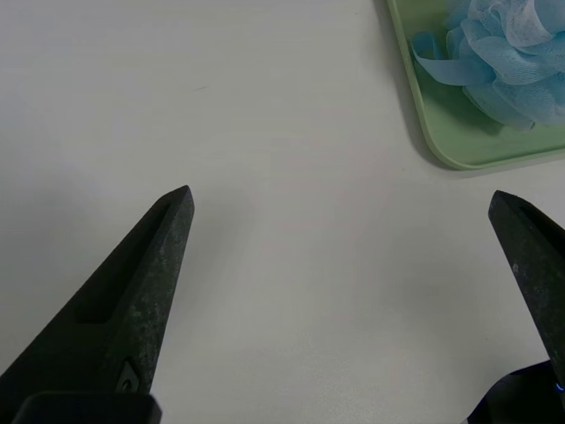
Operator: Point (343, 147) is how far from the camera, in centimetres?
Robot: The camera sees point (343, 147) at a depth of 27.9 centimetres.
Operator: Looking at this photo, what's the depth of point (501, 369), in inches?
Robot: The z-distance from the camera to point (501, 369) is 10.3 inches.
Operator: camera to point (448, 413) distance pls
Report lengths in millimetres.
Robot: The z-distance from the camera to point (448, 413) is 255 millimetres.
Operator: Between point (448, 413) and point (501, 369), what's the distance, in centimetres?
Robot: The vector from point (448, 413) to point (501, 369) has a length of 4.8 centimetres.
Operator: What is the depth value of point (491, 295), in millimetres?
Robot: From where the picture was taken, point (491, 295) is about 271 millimetres away.
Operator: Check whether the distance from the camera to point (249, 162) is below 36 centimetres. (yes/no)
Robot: Yes.
